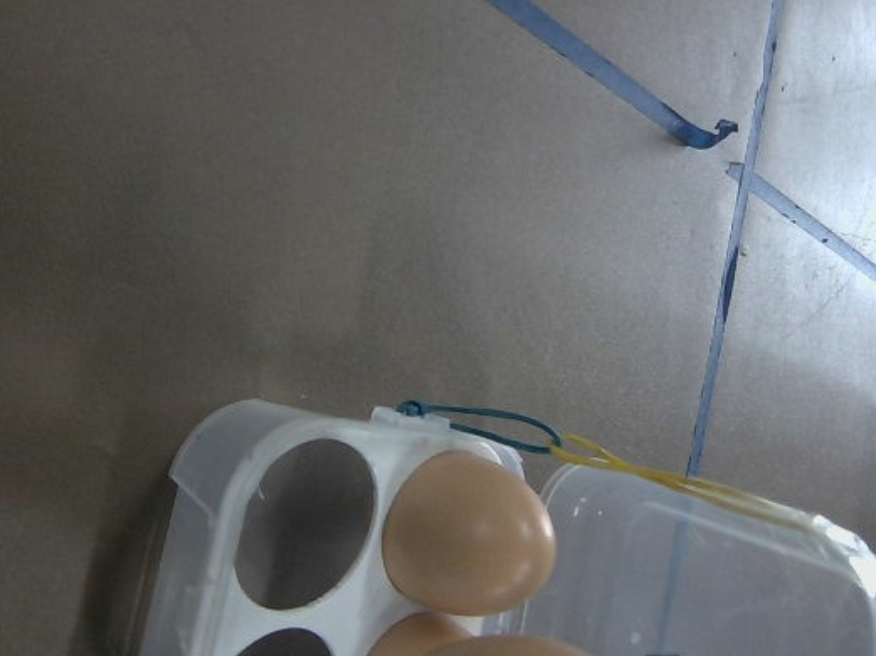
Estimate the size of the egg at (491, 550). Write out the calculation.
True size ≈ 4.6 cm
Edge pixels: (392, 501), (546, 578)
Size in the image = √((546 − 392)² + (578 − 501)²) = 172 px
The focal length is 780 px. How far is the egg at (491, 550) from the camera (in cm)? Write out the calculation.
Depth = focal length × true size ÷ size in the image = 780 × 4.6 ÷ 172 = 20.9 cm
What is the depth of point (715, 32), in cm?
37.0
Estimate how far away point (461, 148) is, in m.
0.259
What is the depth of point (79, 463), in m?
0.182
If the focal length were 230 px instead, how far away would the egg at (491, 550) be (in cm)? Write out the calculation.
Depth = focal length × true size ÷ size in the image = 230 × 4.6 ÷ 172 = 6.2 cm
